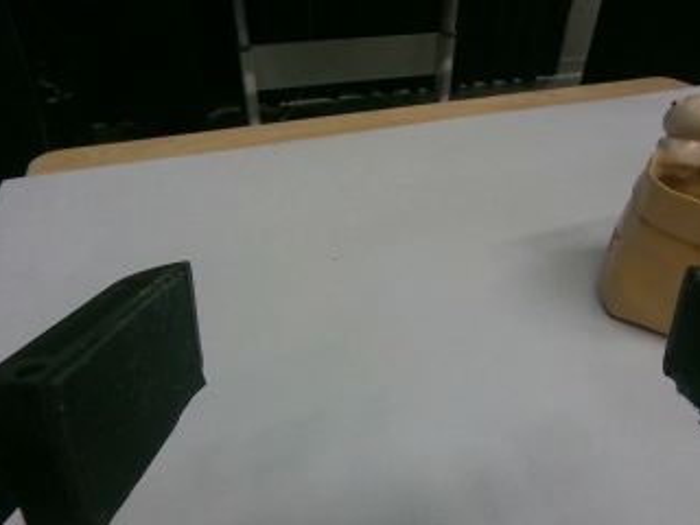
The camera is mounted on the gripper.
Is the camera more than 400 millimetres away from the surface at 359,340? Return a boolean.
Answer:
false
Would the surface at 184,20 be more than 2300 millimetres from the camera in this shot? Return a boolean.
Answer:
false
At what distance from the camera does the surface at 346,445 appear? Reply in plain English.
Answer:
The distance from the camera to the surface at 346,445 comes out to 193 millimetres.
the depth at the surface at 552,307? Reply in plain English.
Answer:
Looking through the camera, the surface at 552,307 is about 252 millimetres away.
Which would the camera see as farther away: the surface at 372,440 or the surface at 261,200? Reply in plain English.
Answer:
Between the surface at 372,440 and the surface at 261,200, the more distant from the lens is the surface at 261,200.
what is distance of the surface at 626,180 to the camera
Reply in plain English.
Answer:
The surface at 626,180 has a depth from the camera of 364 millimetres.
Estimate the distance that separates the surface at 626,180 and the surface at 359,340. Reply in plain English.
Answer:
Measured in 3D, the distance from the surface at 626,180 to the surface at 359,340 is 272 millimetres.
